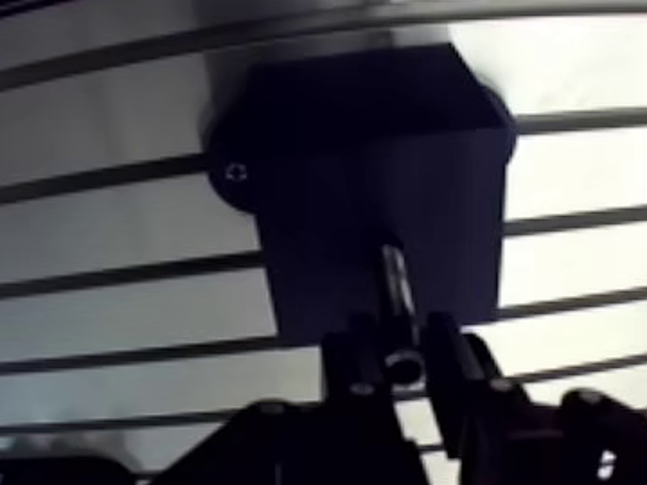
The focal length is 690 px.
Input: Compute the norm of the vector from the spot at (229, 361) to the spot at (428, 166). In cm, please.
Output: Just about 17.8 cm.
Input: Depth estimate for the spot at (469, 464), please. In cm, please.
Output: It's 13.9 cm away.
Input: Is the spot at (186, 13) set back farther from the camera than the spot at (408, 173)?
Output: yes
